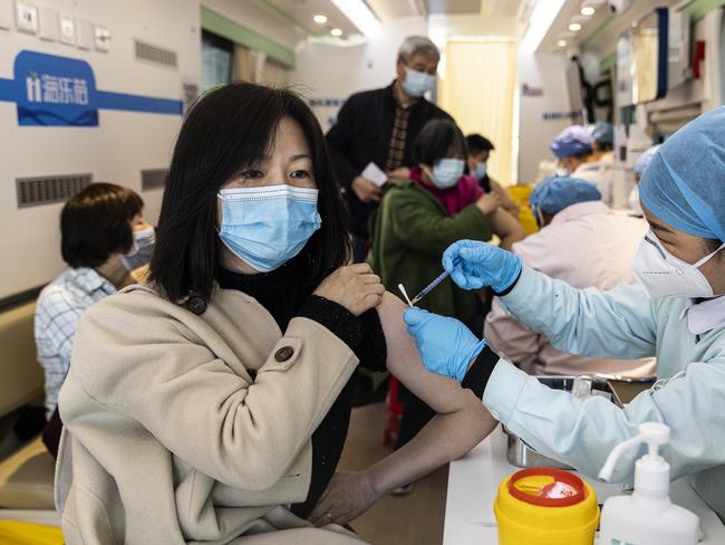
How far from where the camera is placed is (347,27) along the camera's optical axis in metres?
6.84

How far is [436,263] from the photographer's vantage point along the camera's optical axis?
2939 mm

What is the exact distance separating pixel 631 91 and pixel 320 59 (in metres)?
3.60

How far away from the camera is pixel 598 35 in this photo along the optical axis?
24.7ft

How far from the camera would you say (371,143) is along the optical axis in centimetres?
350

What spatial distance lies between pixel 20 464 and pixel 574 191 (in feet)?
6.84

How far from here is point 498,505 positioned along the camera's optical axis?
0.91 m

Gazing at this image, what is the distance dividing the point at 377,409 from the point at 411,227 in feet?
4.56

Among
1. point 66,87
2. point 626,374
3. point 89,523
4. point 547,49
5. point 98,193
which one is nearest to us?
point 89,523

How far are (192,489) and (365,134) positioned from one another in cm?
266

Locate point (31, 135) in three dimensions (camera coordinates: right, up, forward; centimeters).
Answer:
(-126, 52, 269)

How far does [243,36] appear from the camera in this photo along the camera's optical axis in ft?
19.8

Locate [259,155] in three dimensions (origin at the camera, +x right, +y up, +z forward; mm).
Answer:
(-178, 202, 1220)

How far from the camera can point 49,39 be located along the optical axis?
2801 millimetres

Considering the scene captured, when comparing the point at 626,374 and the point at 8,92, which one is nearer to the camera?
the point at 626,374

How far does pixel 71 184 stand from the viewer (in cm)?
300

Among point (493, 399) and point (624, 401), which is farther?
point (624, 401)

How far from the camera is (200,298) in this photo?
3.89 ft

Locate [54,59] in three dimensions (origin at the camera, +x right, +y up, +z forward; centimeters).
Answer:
(-124, 85, 283)

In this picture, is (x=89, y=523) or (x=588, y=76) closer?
(x=89, y=523)

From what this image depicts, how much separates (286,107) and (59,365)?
4.49ft

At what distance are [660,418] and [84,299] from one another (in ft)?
6.10

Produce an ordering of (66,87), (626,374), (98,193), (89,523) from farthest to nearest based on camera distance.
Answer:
1. (66,87)
2. (98,193)
3. (626,374)
4. (89,523)
